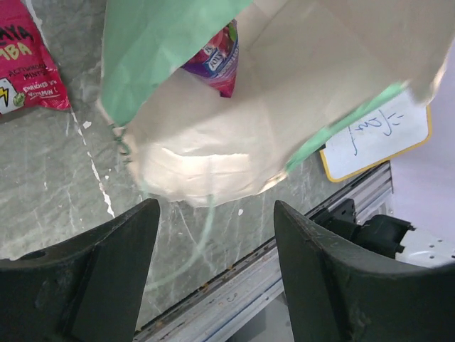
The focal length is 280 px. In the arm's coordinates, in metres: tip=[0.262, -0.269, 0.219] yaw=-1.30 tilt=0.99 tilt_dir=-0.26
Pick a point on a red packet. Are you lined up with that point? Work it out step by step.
Red packet: at (28, 71)
Where the gripper would land if lowered vertically: (118, 180)
Offset right in the picture ≈ -0.081 m
Offset up in the picture ≈ 0.104 m
Picture right, in the arm's axes = (cos(yaw), sin(yaw)) = (cos(-1.30), sin(-1.30)) = (0.267, -0.964)
Picture up, in the arm's axes = (-sin(yaw), cos(yaw)) = (0.964, 0.267)
Move = offset right · picture right + offset up · picture up = -0.081 · (0.267, -0.964) + 0.104 · (0.964, 0.267) = (0.079, 0.106) m
Goal = tip + move = (0.262, -0.269) + (0.079, 0.106) = (0.341, -0.163) m
Length of the move = √(0.079² + 0.106²) = 0.132 m
Lined up (within 0.02 m)? 0.132 ≥ 0.02, so no
